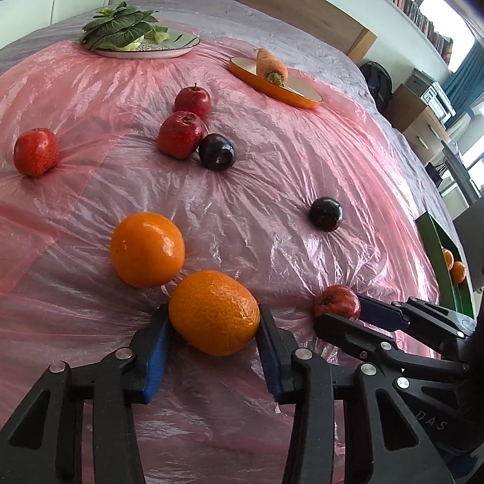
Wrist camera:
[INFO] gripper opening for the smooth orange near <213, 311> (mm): 41
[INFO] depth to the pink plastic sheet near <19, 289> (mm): 82
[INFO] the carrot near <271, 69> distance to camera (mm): 250
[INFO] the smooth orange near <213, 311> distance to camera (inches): 4
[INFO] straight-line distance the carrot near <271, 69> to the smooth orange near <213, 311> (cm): 34
